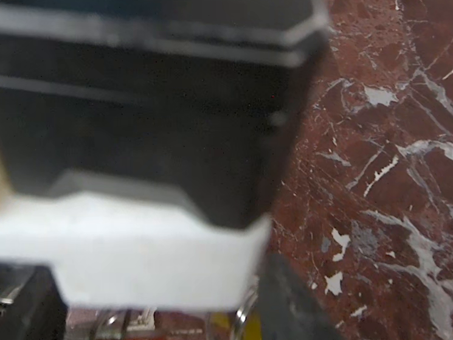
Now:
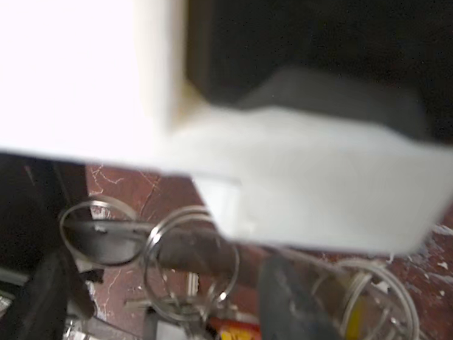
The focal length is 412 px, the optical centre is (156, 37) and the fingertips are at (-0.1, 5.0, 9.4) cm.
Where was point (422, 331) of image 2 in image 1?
[372, 320]
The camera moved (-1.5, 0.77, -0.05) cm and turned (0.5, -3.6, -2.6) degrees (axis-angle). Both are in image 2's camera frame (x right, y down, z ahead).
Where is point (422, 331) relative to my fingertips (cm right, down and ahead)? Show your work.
Match in image 1: (372, 320)
Lens distortion: small
With the camera's turn undone = (372, 320) rotated by (-0.5, 3.6, 2.6) degrees = (394, 346)
Disparity in x = 394 - 422 = -28 px
Pixels from centre = 394 - 156 = 238 px
Depth = (focal length · move right - pixels from centre · move ahead) / disparity = (412 · (-1.5) - 238 · (-0.05)) / (-28) = (-618 - (-11.9)) / (-28) = -606.1 / (-28) = 21.6 cm
Right of the camera ≈ 14.0 cm
Down from the camera ≈ 14.5 cm
From the fingertips = (right, down, depth) - fingertips = (14.0, 14.5, 21.6) - (-0.1, 5.0, 9.4) = (14.1, 9.5, 12.2) cm
Between the fingers? no
